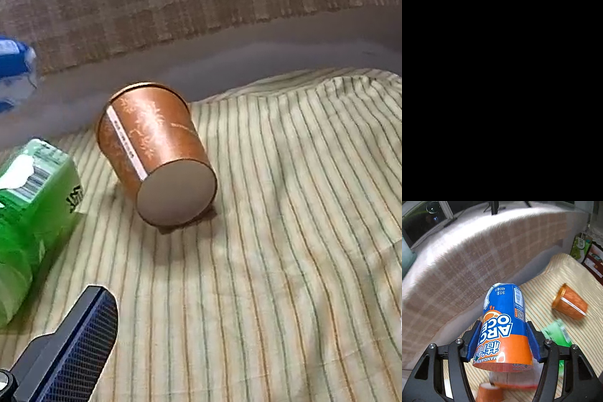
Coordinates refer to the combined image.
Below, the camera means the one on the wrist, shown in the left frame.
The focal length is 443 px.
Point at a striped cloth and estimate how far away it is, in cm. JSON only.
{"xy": [342, 271], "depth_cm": 21.9}
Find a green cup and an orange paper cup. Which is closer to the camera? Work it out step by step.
Green cup: at (4, 235), depth: about 20.7 cm
Orange paper cup: at (158, 153), depth: about 24.7 cm
Depths: 20.7 < 24.7
Closer to the camera: green cup
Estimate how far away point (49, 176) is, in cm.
25.4
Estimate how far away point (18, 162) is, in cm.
25.0
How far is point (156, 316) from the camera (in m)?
0.213
